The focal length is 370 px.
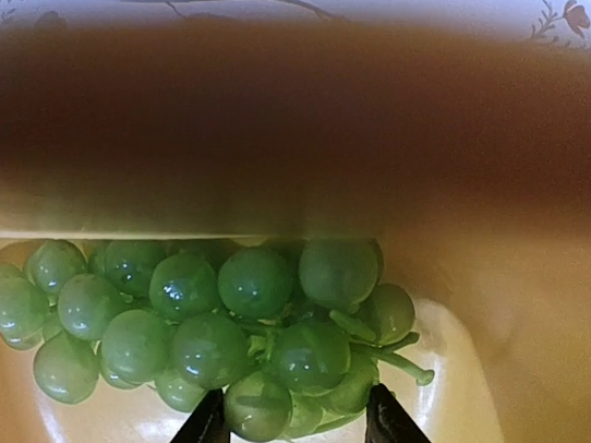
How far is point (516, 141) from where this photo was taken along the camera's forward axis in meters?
0.113

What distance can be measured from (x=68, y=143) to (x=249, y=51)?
2.96 inches

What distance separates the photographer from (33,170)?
119 millimetres

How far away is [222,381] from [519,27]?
0.151 m

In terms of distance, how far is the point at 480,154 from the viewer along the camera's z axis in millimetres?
114

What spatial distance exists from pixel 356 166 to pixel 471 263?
0.175ft

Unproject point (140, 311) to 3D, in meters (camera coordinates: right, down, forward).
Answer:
(-0.044, 0.026, 0.098)

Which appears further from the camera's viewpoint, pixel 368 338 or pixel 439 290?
pixel 439 290

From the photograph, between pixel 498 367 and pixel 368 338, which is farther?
pixel 498 367

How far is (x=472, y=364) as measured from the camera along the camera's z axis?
12.5 centimetres

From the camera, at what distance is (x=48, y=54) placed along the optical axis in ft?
0.376

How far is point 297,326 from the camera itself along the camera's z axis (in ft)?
0.301

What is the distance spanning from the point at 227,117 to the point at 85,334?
3.21 inches

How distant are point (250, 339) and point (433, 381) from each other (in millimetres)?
78

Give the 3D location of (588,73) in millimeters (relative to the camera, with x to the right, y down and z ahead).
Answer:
(116, -57, 107)

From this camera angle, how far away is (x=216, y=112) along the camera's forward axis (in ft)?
0.382

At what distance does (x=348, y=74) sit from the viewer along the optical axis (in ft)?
0.370

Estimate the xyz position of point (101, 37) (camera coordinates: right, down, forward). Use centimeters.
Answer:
(-7.2, -6.8, 11.3)

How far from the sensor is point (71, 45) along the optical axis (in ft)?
0.374

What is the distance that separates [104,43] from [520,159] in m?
0.157
